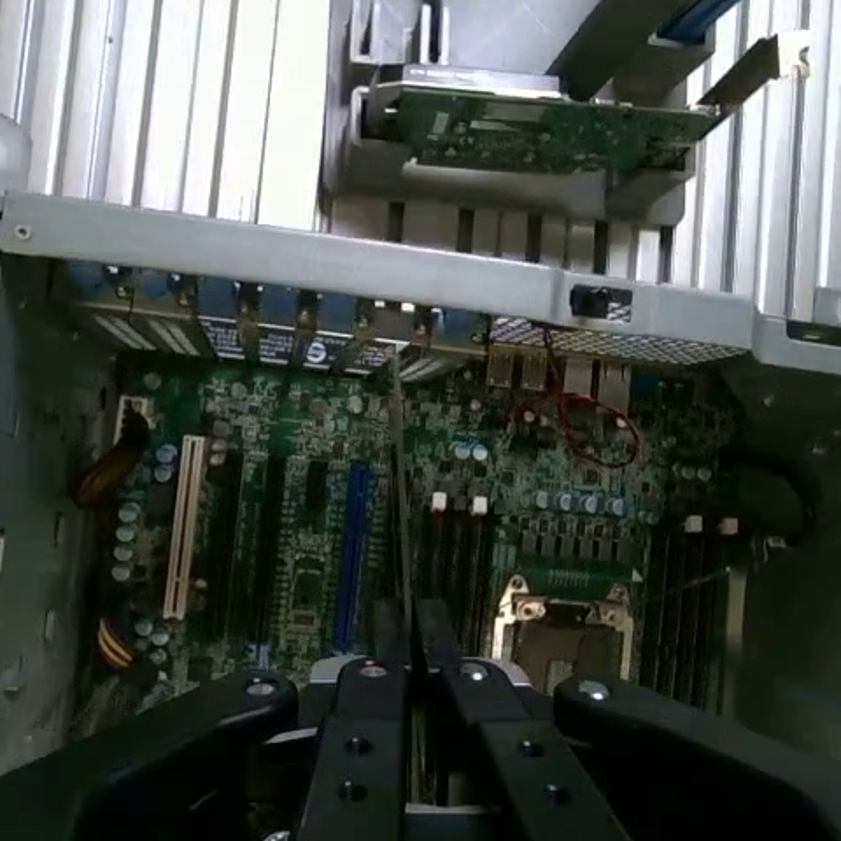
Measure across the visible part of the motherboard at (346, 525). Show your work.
Physical size ≈ 28.5 cm
Opposite edges: (100, 526), (655, 524)
Size in pixels = sqrt((655 - 100)^2 + (526 - 524)^2) = 555 px
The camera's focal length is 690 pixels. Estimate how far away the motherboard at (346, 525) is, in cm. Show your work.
Distance from the camera = focal length * physical size / size in pixels = 690 * 28.5 / 555 = 35.4 cm
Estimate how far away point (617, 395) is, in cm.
33.7
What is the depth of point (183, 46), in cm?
36.5
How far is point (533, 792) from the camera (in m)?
0.07
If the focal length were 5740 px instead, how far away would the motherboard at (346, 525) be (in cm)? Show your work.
Distance from the camera = focal length * physical size / size in pixels = 5740 * 28.5 / 555 = 294.8 cm
